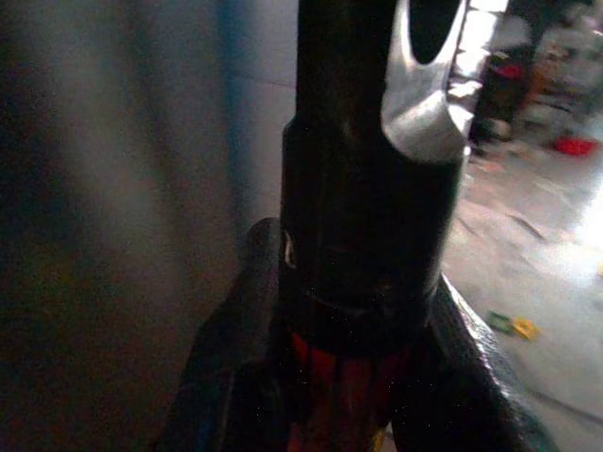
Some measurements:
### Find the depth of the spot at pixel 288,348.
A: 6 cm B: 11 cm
A: 6 cm

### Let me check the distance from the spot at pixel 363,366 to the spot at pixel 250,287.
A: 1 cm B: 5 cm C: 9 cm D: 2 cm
D: 2 cm

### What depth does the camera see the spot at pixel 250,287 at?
7 cm

